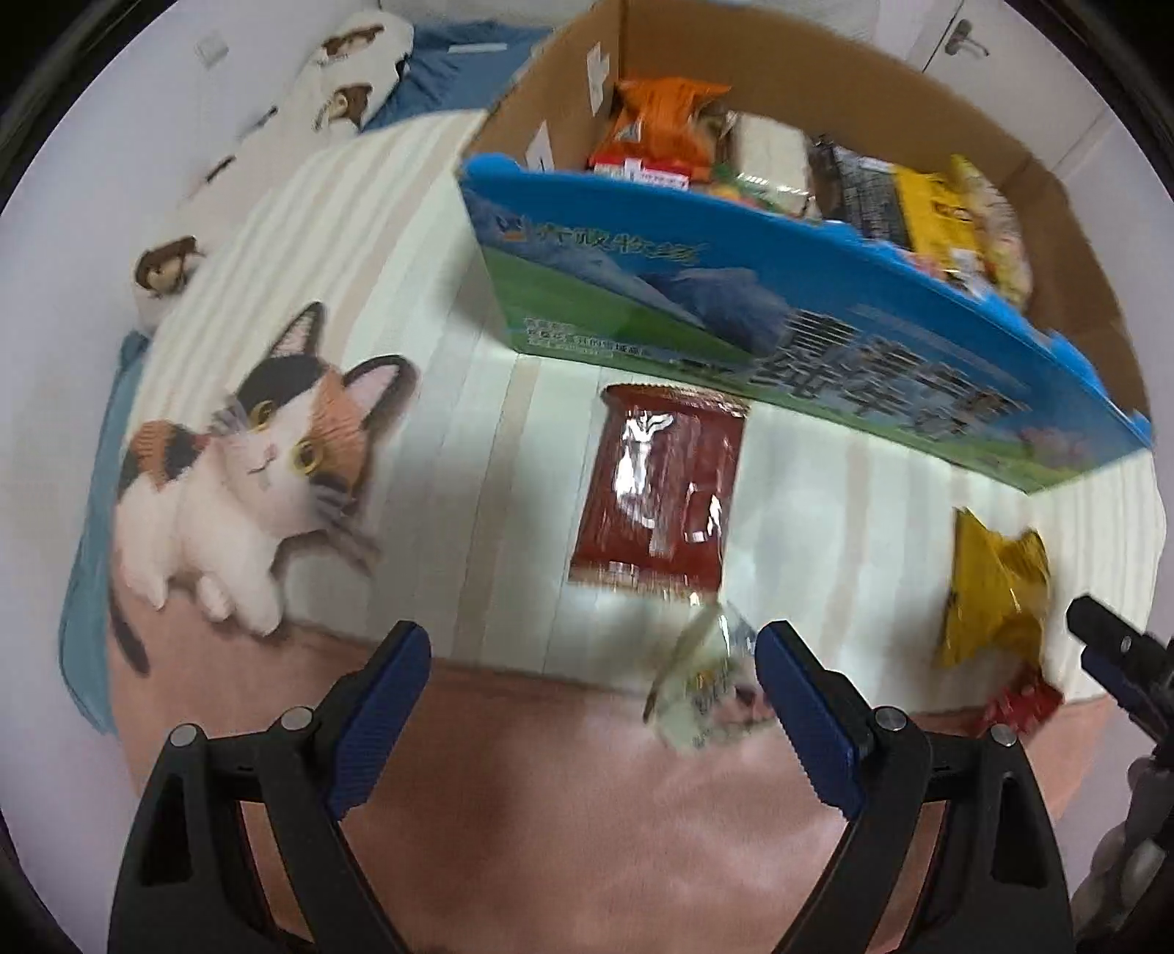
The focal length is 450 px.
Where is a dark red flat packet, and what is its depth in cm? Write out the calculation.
Pixel: (661, 489)
Edge pixels: (642, 591), (673, 387)
Apparent size = sqrt((673 - 642)**2 + (591 - 387)**2) = 206 px
Physical size ~ 8.7 cm
Depth = focal length * physical size / apparent size = 450 * 8.7 / 206 = 19.0 cm
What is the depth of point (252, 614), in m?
0.179
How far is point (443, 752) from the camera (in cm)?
17.4
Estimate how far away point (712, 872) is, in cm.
16.7
